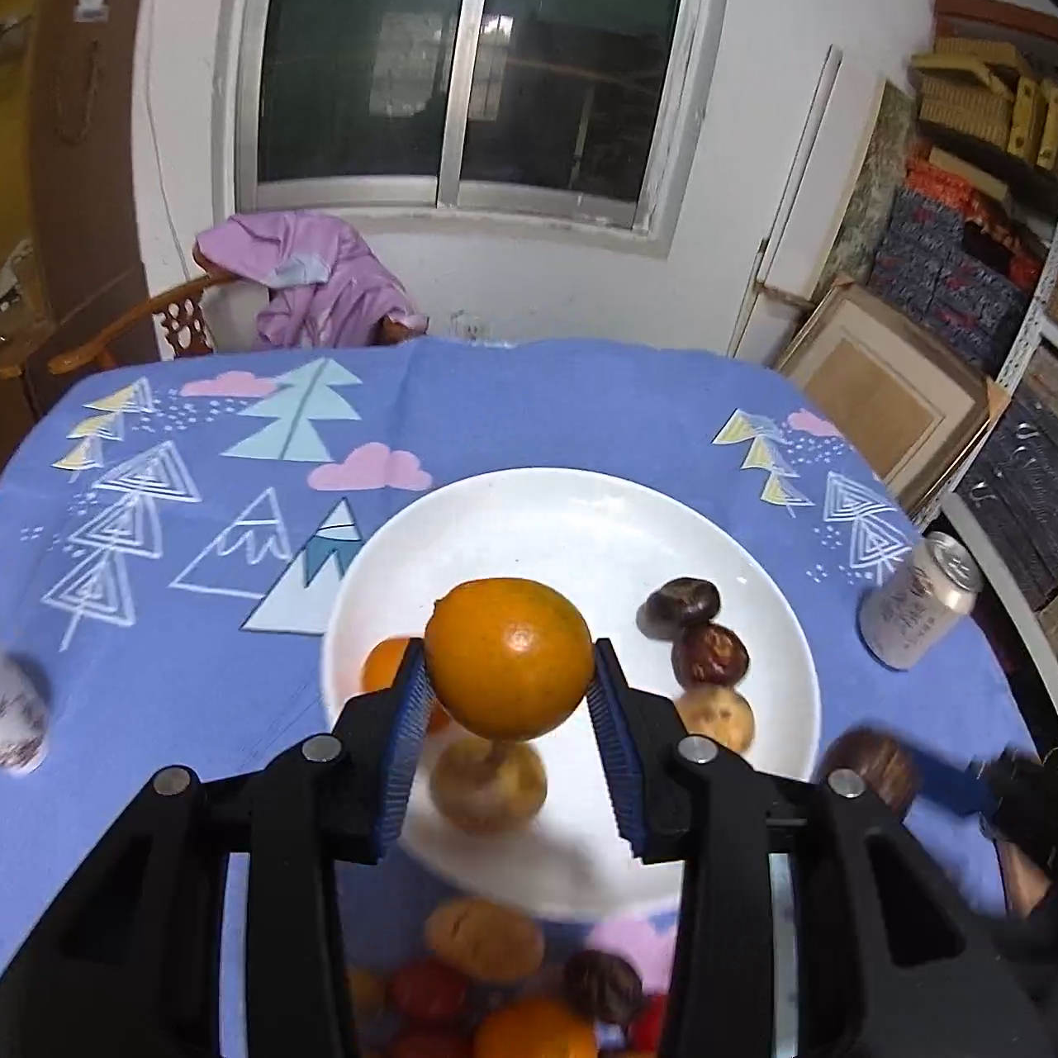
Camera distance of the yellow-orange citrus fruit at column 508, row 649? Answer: Roughly 4.0 in.
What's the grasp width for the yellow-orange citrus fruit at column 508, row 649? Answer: Roughly 1.4 in.
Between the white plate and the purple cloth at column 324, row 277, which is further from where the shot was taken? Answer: The purple cloth.
